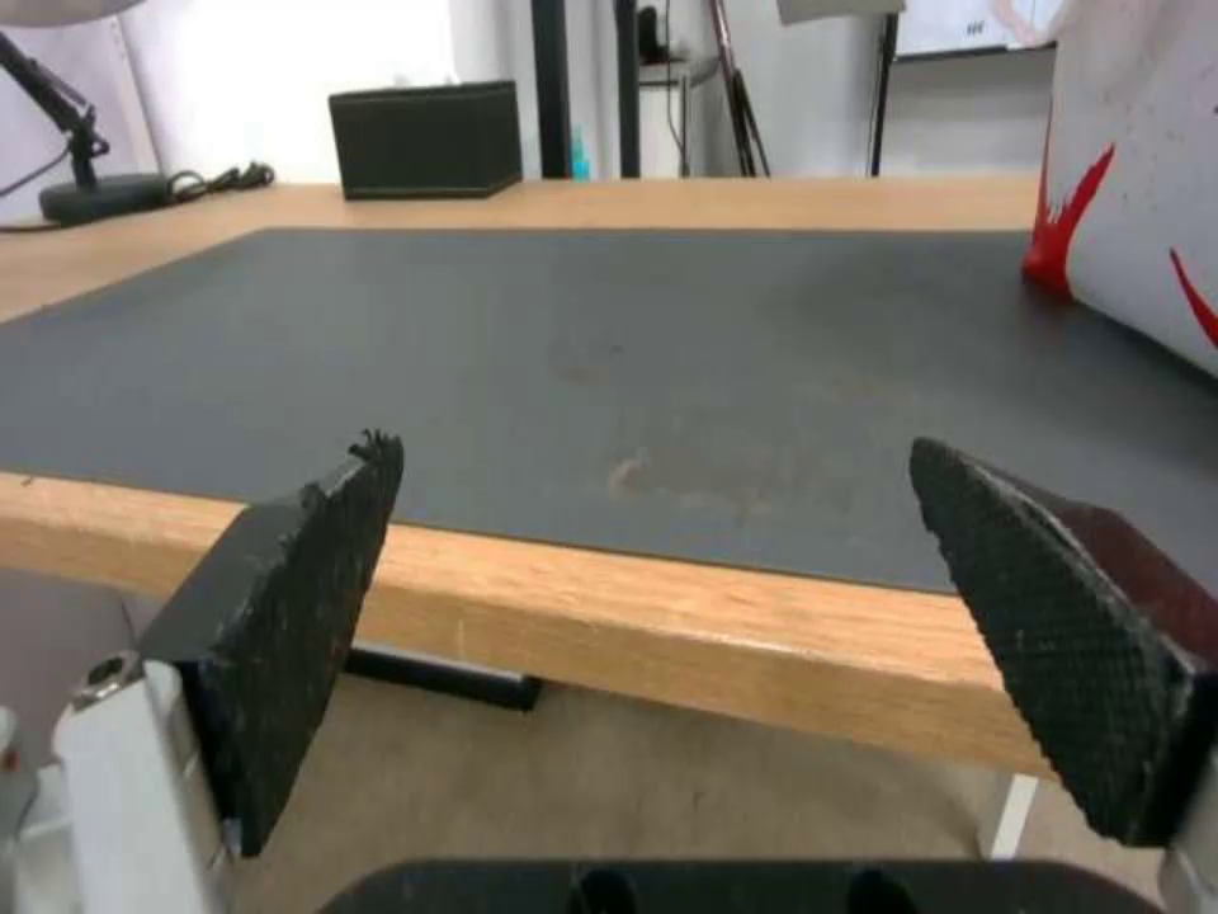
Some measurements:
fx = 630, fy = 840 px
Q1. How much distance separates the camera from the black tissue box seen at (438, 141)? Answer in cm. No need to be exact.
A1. 73 cm.

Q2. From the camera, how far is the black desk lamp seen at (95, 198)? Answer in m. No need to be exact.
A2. 0.78 m.

